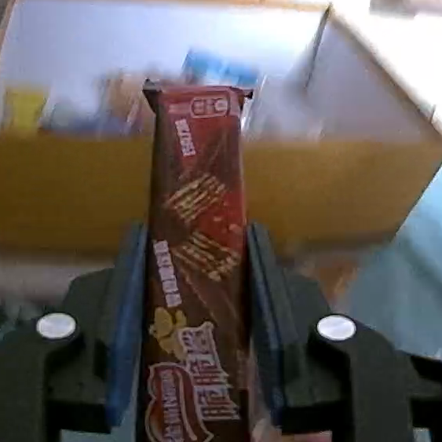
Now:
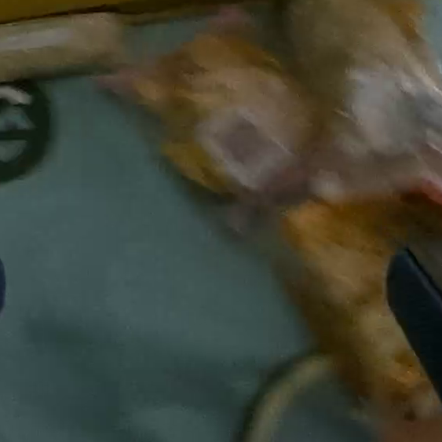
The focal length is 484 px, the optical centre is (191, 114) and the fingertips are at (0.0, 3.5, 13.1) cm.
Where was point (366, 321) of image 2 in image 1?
out of view
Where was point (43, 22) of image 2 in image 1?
[57, 261]
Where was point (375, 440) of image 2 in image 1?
out of view
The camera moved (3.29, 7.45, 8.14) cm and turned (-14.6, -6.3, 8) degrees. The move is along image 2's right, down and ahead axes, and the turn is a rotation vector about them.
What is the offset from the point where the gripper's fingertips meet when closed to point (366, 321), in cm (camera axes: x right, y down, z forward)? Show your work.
Same point in image 1: out of view, so can't triangulate
Estimated depth ≈ 13.4 cm
Right of the camera ≈ 5.4 cm
Down from the camera ≈ 6.4 cm
Offset = (right, down, depth) - fingertips = (5.4, 6.4, 13.4) - (0.0, 3.5, 13.1) = (5.4, 2.9, 0.3) cm
Between the fingers? no
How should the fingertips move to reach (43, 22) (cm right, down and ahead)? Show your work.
Same point in image 1: (57, 261)
Lens distortion: too large to triangulate
Estimated depth ≈ 23.8 cm
Right of the camera ≈ -7.6 cm
Down from the camera ≈ -4.8 cm
Offset = (right, down, depth) - fingertips = (-7.6, -4.8, 23.8) - (0.0, 3.5, 13.1) = (-7.6, -8.3, 10.7) cm
Between the fingers? no
